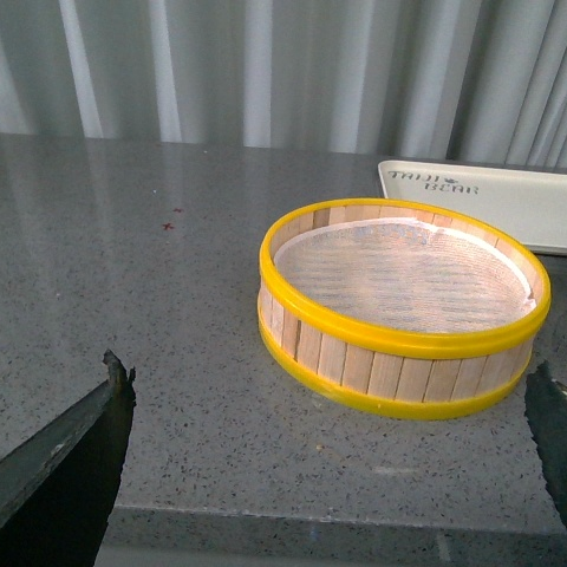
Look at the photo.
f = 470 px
<question>Hey, is the yellow-rimmed wooden steamer basket at [373, 365] within 10 cm of your fingertips right now?</question>
<answer>no</answer>
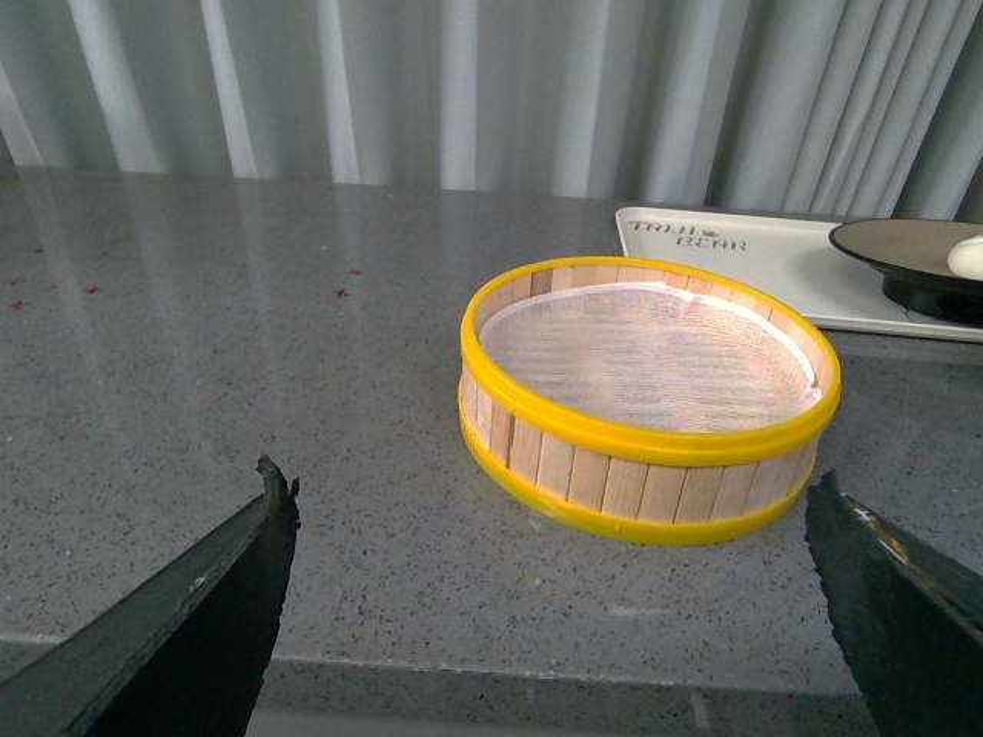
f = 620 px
<question>Hey, is the yellow-rimmed wooden steamer basket at [608, 475] within 8 cm of your fingertips right now?</question>
<answer>no</answer>
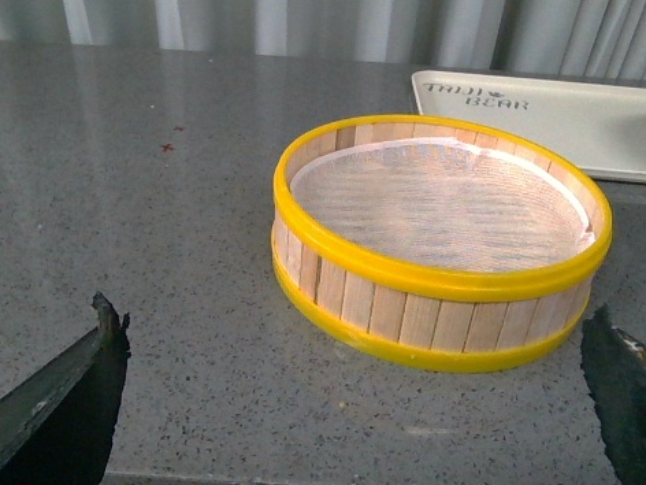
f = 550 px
<question>Hey, is the yellow-rimmed wooden steamer basket at [433, 317] within 30 cm of your fingertips right now?</question>
<answer>yes</answer>
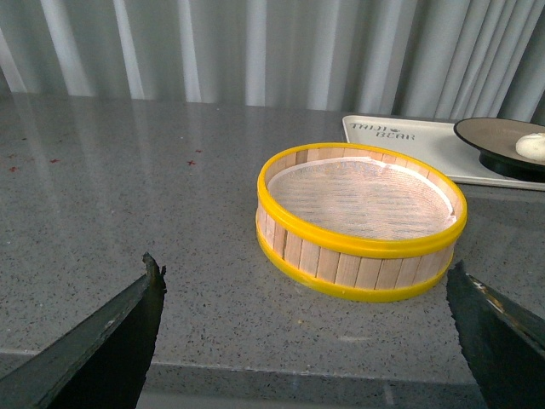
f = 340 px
<question>Hey, is the steamer basket at [351, 267] within 40 cm of your fingertips right now?</question>
<answer>yes</answer>
